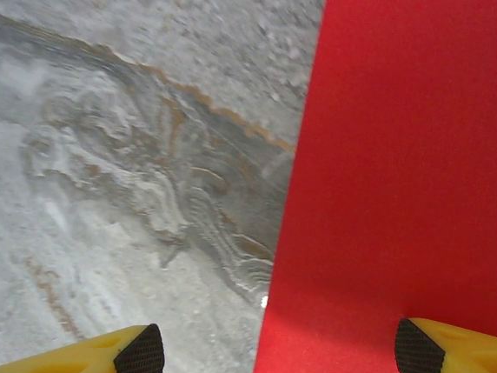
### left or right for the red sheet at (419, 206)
Right.

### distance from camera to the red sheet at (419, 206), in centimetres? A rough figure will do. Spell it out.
Nine centimetres.

